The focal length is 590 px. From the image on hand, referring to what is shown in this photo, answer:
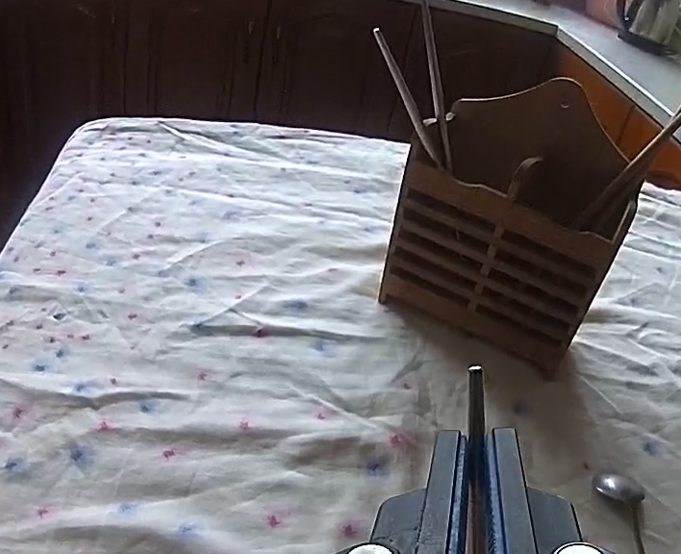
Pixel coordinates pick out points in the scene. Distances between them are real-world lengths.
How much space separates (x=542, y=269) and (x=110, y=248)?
319mm

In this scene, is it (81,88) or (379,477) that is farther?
(81,88)

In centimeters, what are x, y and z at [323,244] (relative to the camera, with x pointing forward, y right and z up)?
(48.1, -1.4, 2.6)

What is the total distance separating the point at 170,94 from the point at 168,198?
3.454 ft

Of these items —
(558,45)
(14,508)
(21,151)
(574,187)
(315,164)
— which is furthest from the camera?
(21,151)

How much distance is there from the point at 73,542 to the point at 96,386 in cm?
10.3

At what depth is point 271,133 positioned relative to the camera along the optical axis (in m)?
0.625

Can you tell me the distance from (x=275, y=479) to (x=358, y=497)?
4.5 cm

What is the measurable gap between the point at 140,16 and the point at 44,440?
1274 millimetres

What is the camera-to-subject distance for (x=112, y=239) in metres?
0.450

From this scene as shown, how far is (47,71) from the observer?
4.460 ft

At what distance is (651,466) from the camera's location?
0.337 meters

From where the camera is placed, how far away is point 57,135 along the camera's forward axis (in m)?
1.470

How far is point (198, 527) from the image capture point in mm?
273

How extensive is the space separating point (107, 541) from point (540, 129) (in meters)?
0.363

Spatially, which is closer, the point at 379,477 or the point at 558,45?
the point at 379,477

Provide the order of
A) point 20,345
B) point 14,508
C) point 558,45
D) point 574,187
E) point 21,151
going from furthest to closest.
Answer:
point 21,151 > point 558,45 > point 574,187 > point 20,345 > point 14,508

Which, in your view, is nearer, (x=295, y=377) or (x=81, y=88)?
(x=295, y=377)

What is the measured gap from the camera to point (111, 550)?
0.836ft

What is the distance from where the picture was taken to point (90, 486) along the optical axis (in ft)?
0.927

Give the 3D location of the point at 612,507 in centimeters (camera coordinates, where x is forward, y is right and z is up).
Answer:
(31.0, 15.8, -14.0)

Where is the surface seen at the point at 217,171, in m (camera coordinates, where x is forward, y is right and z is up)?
(0.551, -0.118, 0.098)

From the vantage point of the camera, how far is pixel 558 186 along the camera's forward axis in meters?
0.386
